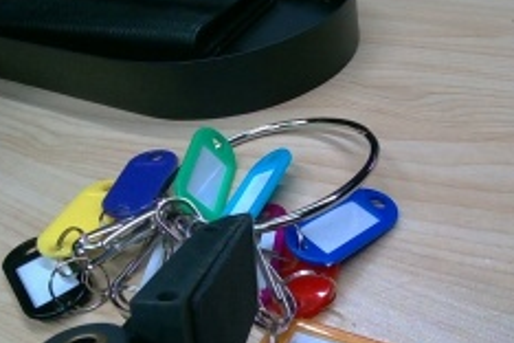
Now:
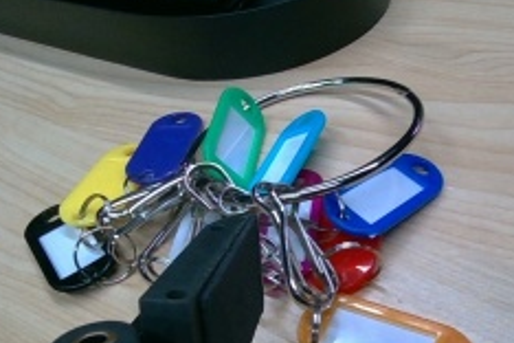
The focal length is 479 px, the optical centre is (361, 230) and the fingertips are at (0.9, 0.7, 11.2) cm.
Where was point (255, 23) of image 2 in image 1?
[232, 67]
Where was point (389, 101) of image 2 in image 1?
[353, 140]
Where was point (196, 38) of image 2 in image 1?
[176, 81]
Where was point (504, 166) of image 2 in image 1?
[455, 199]
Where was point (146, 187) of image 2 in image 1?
[120, 221]
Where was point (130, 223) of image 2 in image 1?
[104, 254]
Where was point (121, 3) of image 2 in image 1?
[105, 47]
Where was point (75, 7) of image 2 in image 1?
[60, 52]
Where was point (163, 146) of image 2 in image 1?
[139, 182]
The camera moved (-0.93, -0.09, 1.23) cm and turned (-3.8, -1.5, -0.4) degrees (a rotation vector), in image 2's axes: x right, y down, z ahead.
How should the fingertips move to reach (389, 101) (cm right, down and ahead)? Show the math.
Same point in image 1: (353, 140)
Lens distortion: small
Without the rotation = (353, 140) rotated by (3.8, 1.5, 0.4) degrees = (366, 107)
Shift in x = 366 - 389 = -23 px
Pixels from centre = 366 - 361 = 5 px
Depth = (focal length * move right - pixels from centre * move ahead) / shift = (479 * (-0.93) - 5 * 1.23) / (-23) = (-445.47 - 6.15) / (-23) = -451.62 / (-23) = 19.6 cm
Right of the camera = (x - centre x) * depth / focal length = (389 - 361) * 19.6 / 479 = 1.1 cm
Down from the camera = (y - centre y) * depth / focal length = (101 - 230) * 19.6 / 479 = -5.3 cm
From the fingertips = (right, down, depth) - fingertips = (1.1, -5.3, 19.6) - (0.9, 0.7, 11.2) = (0.2, -6.0, 8.4) cm
Would the fingertips close on that exact spot? no
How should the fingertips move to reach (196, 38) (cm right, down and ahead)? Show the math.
Same point in image 1: (176, 81)
Lens distortion: small
Without the rotation = (176, 81) rotated by (3.8, 1.5, 0.4) degrees = (187, 46)
Shift in x = 187 - 196 = -9 px, too small to triangulate
Depth: about 20.3 cm
Right of the camera = (x - centre x) * depth / focal length = (196 - 361) * 20.3 / 479 = -7.0 cm
Down from the camera = (y - centre y) * depth / focal length = (38 - 230) * 20.3 / 479 = -8.1 cm
From the fingertips = (right, down, depth) - fingertips = (-7.0, -8.1, 20.3) - (0.9, 0.7, 11.2) = (-7.9, -8.8, 9.1) cm
Would the fingertips close on that exact spot? no
